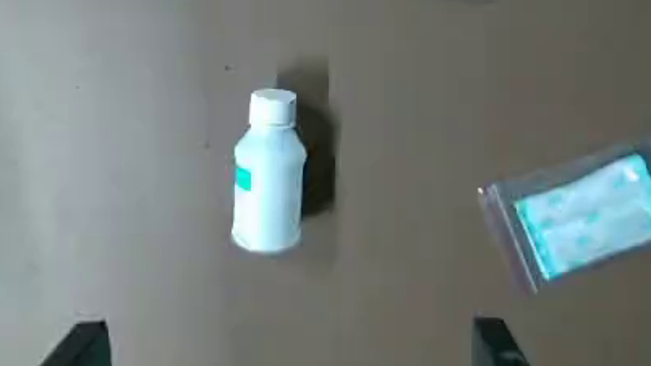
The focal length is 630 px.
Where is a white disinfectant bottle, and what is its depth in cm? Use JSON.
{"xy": [269, 153], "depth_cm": 37.2}
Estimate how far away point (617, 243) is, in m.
0.42
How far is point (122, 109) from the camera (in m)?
0.41
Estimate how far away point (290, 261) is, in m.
0.43
